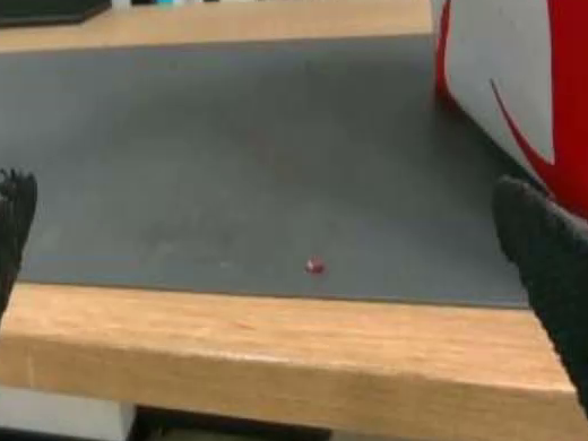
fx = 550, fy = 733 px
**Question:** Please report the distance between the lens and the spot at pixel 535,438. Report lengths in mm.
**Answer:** The spot at pixel 535,438 is at a depth of 236 mm.

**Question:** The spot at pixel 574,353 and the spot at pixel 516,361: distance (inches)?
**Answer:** Straight-line distance, the spot at pixel 574,353 to the spot at pixel 516,361: 5.3 in.

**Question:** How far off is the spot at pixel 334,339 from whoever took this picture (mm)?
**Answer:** The spot at pixel 334,339 appears at a camera distance of 242 mm.

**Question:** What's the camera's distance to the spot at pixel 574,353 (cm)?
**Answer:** The camera is separated from the spot at pixel 574,353 by 10.8 cm.

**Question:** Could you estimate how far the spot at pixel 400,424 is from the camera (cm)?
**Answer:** In this image, the depth of the spot at pixel 400,424 is roughly 24.0 cm.

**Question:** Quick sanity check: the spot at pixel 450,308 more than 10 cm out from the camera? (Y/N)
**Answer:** Y.

